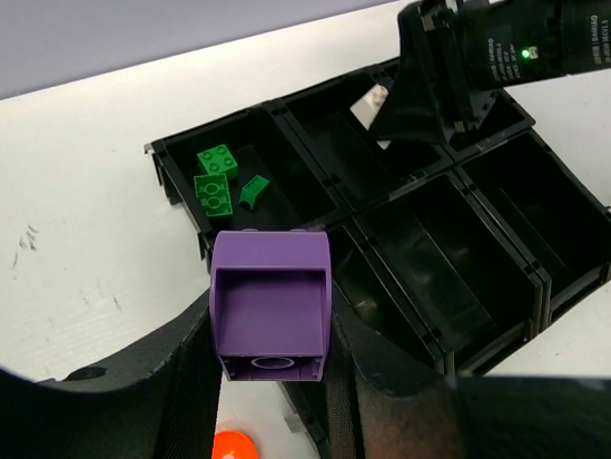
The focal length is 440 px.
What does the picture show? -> A gripper holds a purple brick near a black compartmented tray with a few green bricks in it, while another black gripper holds a white piece over the tray.
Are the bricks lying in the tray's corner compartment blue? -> No, they're green.
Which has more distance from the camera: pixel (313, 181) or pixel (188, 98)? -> pixel (188, 98)
